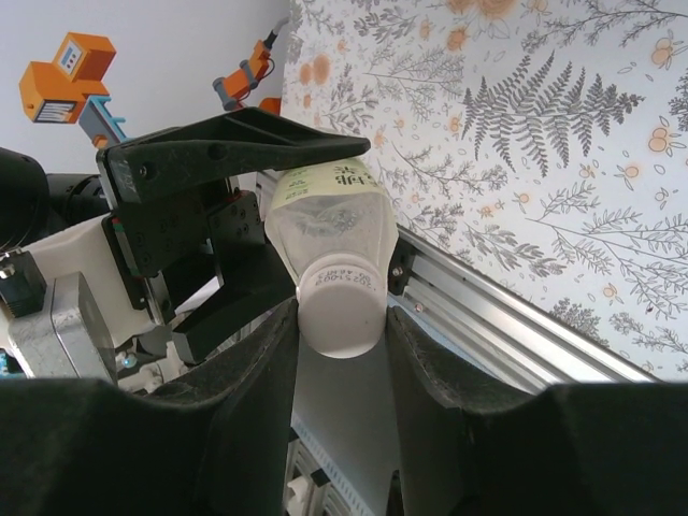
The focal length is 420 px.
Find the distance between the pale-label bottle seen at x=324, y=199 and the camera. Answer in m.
Somewhere near 0.176 m.
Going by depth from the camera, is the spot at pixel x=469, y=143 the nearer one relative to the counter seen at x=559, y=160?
No.
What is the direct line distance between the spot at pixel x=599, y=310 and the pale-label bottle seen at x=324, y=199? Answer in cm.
Straight line: 29.0 cm.
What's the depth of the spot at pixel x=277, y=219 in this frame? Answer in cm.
Maybe 17.5 cm.
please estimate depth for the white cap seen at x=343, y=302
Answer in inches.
Roughly 5.4 in.
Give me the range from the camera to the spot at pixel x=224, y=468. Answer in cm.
Maybe 6.0 cm.
